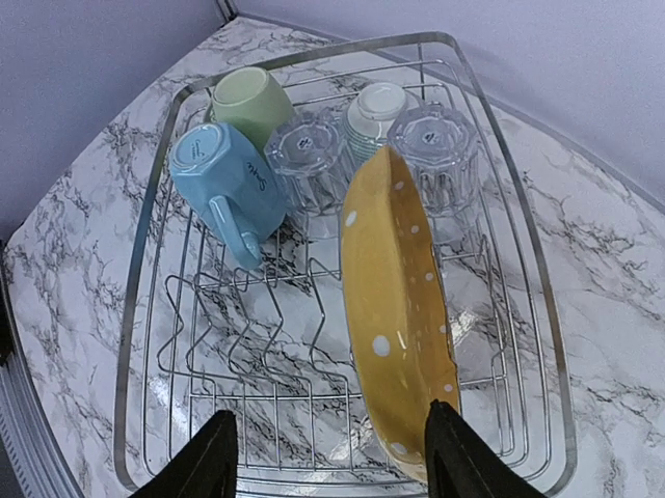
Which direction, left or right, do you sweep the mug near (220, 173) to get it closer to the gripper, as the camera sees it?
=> right
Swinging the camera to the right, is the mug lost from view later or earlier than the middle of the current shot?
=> earlier
